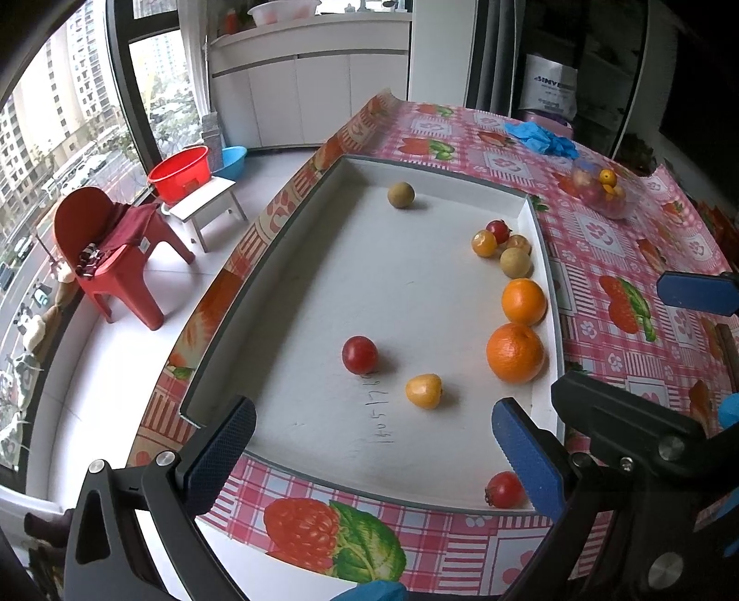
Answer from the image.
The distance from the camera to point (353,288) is 190 mm.
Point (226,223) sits 1009 mm from the camera.
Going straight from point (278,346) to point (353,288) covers 62 mm.
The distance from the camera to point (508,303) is 167 mm.
